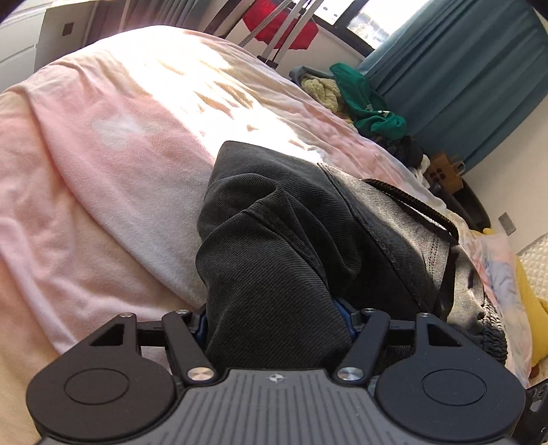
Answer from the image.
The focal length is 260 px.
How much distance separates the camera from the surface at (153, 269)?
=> Somewhere near 150 mm.
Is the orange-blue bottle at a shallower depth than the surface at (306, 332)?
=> I don't see any orange-blue bottle in this image.
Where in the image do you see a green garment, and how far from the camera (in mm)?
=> (366, 103), 1268 mm
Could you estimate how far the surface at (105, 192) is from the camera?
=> Looks like 154 mm.
